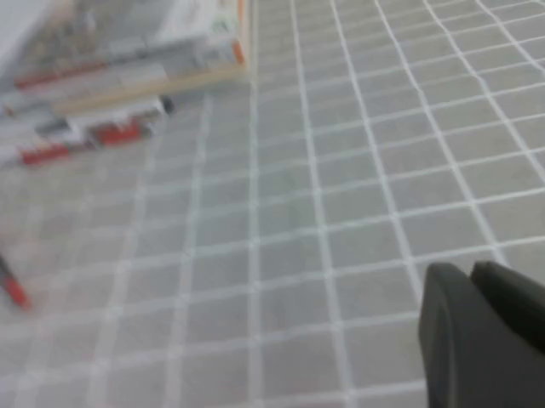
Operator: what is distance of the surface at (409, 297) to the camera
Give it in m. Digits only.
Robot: 0.308
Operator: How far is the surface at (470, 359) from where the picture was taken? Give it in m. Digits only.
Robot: 0.071
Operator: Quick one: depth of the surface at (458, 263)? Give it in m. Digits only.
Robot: 0.309
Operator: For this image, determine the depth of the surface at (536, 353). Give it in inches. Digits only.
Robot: 3.0
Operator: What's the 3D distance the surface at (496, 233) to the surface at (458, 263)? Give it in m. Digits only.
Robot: 0.029
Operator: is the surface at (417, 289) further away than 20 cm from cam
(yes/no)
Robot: Yes.
